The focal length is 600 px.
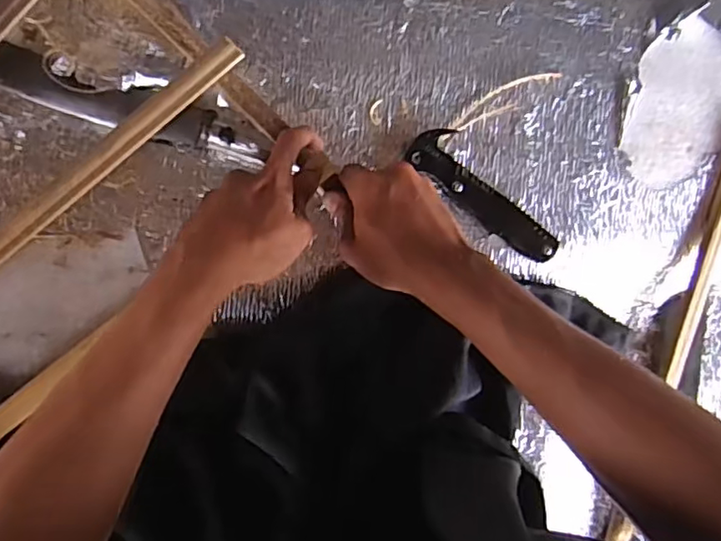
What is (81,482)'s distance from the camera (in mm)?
308

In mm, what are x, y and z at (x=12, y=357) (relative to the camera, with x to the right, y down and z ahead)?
(-294, 72, 508)

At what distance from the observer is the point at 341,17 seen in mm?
512

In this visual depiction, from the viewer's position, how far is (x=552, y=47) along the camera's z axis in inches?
21.15

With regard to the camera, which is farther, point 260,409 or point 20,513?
point 260,409

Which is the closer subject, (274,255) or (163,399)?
(163,399)

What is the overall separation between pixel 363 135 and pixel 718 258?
0.36 m

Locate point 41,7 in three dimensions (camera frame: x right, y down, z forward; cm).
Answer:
(-26.9, -22.2, 49.2)

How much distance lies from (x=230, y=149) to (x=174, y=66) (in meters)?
0.09

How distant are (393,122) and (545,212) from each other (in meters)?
0.16

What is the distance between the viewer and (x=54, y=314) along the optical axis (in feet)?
1.65

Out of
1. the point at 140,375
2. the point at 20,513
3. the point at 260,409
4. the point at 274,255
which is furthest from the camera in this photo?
the point at 260,409

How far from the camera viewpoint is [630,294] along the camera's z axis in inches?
22.85

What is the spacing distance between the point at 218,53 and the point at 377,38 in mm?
143

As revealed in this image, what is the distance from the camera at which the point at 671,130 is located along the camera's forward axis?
554mm

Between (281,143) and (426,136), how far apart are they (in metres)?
0.13

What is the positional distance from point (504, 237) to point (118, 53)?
0.37 metres

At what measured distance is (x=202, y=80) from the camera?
46.0 centimetres

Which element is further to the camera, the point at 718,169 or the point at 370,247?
the point at 718,169

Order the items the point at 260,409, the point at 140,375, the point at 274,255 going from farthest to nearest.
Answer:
1. the point at 260,409
2. the point at 274,255
3. the point at 140,375

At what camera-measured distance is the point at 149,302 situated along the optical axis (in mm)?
360

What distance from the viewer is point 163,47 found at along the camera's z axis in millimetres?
492

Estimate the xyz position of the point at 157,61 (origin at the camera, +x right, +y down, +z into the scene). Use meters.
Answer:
(-0.170, -0.176, 0.492)
